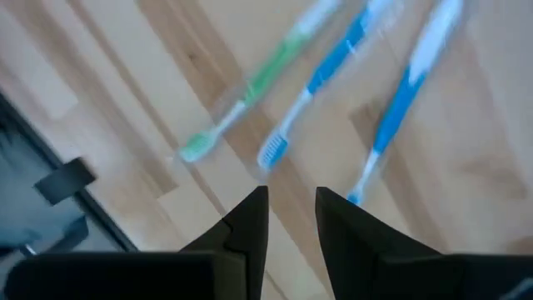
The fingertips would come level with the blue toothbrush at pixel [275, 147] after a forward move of 9.0 cm.
